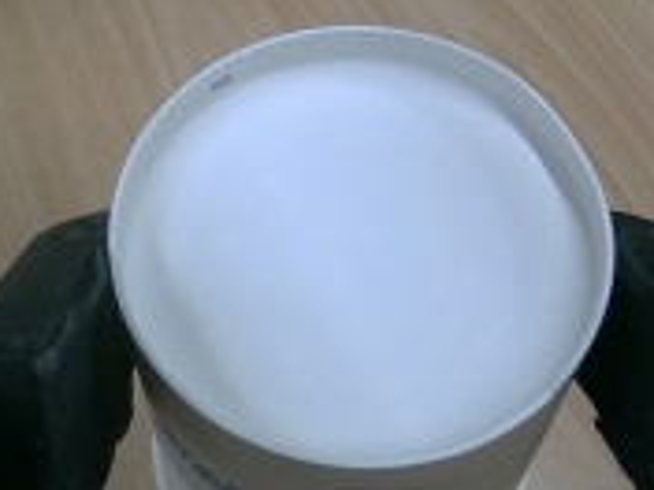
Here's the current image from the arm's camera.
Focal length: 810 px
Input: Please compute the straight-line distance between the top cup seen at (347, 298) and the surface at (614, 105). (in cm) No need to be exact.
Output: 26cm
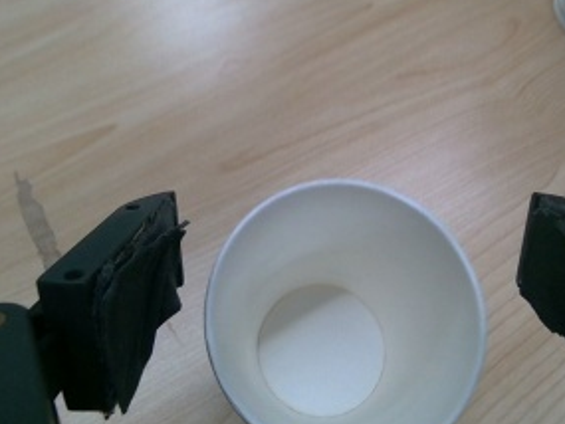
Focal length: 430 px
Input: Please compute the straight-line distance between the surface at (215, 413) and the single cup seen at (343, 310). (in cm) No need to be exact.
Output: 6cm
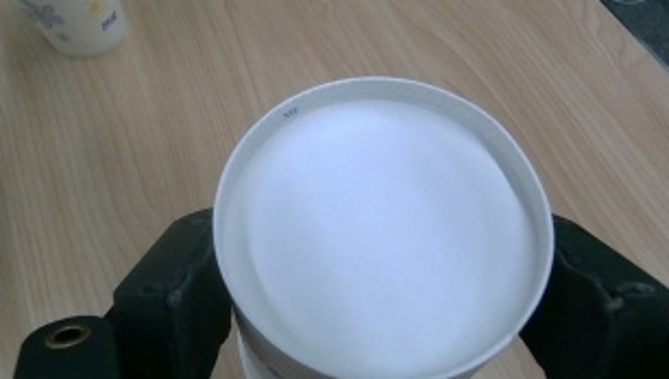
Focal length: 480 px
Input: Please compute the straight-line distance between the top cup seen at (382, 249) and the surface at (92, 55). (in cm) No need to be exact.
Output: 31cm
